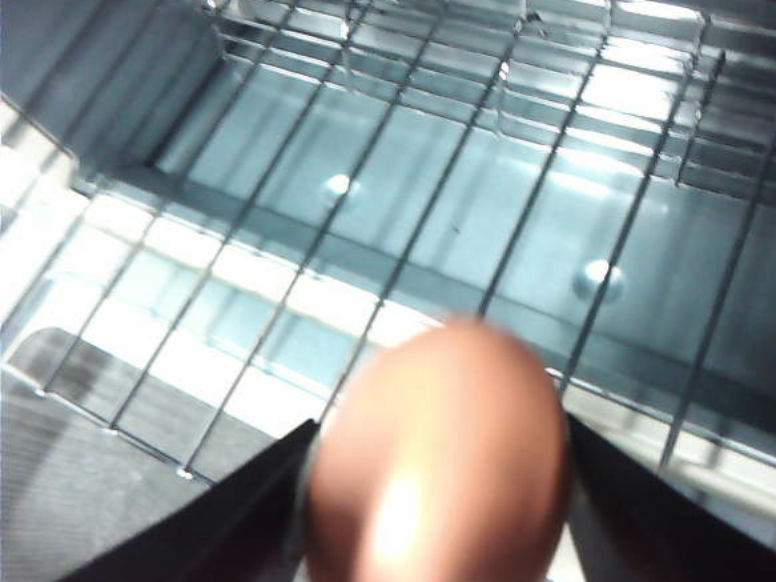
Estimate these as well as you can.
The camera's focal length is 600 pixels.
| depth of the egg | 3.6in. |
